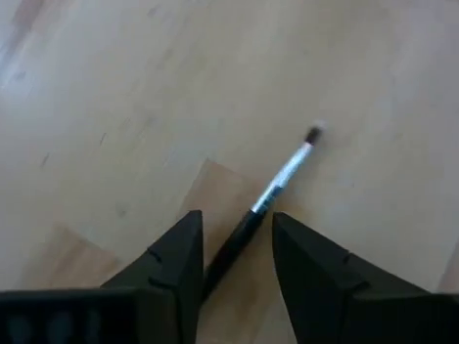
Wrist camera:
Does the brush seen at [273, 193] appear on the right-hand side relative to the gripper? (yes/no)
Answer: yes
